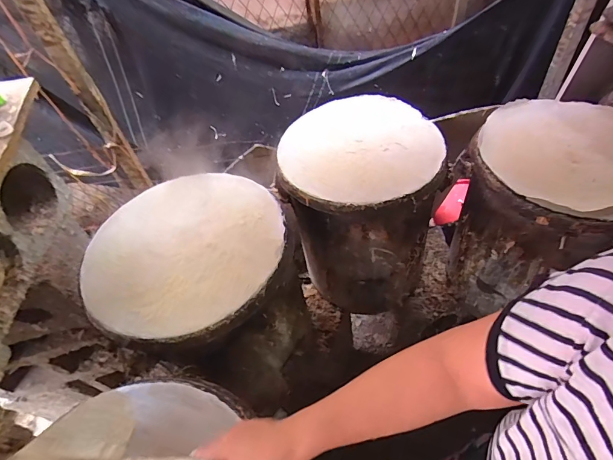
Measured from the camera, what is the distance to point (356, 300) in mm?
1057

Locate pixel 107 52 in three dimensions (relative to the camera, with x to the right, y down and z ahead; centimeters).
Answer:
(-67.1, -60.5, 135.5)

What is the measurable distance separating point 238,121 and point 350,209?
944mm

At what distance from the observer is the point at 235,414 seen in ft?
1.732

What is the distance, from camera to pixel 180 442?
514mm

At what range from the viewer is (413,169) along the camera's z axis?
0.802m

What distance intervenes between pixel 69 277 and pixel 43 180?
218 mm

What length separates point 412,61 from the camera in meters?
1.447

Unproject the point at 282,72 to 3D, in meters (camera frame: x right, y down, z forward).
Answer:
(-0.087, -0.601, 1.445)

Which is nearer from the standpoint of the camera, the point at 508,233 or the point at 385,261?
the point at 508,233

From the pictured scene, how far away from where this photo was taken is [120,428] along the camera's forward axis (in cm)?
52.8

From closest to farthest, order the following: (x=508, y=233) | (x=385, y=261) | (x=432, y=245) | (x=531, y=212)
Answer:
(x=531, y=212) < (x=508, y=233) < (x=385, y=261) < (x=432, y=245)

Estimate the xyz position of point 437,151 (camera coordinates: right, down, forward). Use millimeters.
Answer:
(297, -178, 822)

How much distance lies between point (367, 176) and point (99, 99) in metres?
0.773

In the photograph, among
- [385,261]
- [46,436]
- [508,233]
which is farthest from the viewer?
[385,261]

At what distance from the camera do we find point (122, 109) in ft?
4.856

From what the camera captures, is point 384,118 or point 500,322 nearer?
point 500,322

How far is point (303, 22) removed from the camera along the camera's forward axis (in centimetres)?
146.8

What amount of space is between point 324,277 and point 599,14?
100.4 cm

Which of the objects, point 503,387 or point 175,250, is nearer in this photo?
point 503,387

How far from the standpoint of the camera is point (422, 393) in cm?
38.3

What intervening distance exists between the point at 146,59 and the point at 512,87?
1508 mm

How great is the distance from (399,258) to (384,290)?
0.128 m
